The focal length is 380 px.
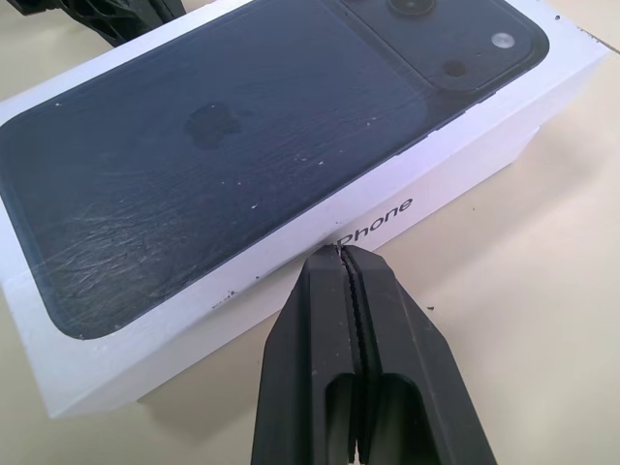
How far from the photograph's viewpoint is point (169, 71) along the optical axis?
0.386ft

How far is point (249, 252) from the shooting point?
0.092 meters

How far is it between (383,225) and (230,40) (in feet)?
0.248

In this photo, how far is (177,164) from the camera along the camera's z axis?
0.340ft

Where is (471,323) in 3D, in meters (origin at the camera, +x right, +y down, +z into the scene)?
(0.057, 0.031, 0.130)

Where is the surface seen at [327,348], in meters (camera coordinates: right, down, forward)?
(0.004, 0.018, 0.061)

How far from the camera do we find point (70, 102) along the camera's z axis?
115 mm

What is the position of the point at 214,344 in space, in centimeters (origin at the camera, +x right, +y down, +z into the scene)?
(-2.7, 3.4, 11.5)

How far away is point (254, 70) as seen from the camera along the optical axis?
11.4 centimetres

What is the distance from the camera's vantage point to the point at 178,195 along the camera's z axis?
0.099 meters

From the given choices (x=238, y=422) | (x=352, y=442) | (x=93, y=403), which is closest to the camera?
(x=352, y=442)

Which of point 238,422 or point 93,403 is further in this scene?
point 238,422

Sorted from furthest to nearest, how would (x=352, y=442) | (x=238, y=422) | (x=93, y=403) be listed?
(x=238, y=422)
(x=93, y=403)
(x=352, y=442)

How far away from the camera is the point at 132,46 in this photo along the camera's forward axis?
12.4 cm

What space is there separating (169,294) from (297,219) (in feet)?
0.115

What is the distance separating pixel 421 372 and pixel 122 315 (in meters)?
0.066

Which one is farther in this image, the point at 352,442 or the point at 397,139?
the point at 397,139

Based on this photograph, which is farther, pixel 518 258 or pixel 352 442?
pixel 518 258

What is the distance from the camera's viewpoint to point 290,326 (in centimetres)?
6.8

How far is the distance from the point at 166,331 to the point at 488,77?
11.0cm

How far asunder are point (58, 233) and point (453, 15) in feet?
0.432

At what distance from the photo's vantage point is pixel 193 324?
0.087 metres

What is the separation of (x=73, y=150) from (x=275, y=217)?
64 mm
